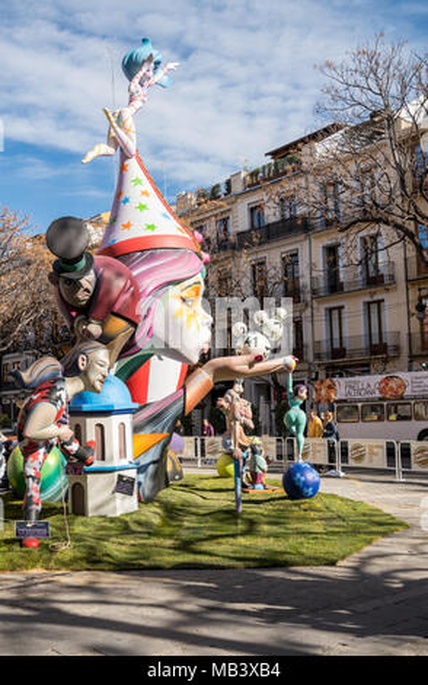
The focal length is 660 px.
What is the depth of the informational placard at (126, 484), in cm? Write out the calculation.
Opposite edges: (127, 476), (124, 495)
True size ≈ 25.4 cm
Size in pixels = √((127 − 124)² + (495 − 476)²) = 19 px
Distance = focal length × true size ÷ size in pixels = 660 × 25.4 ÷ 19 = 882.3 cm
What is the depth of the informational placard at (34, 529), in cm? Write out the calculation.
Opposite edges: (14, 529), (49, 530)
True size ≈ 37.9 cm
Size in pixels = √((49 − 14)² + (530 − 529)²) = 35 px
Distance = focal length × true size ÷ size in pixels = 660 × 37.9 ÷ 35 = 714.7 cm
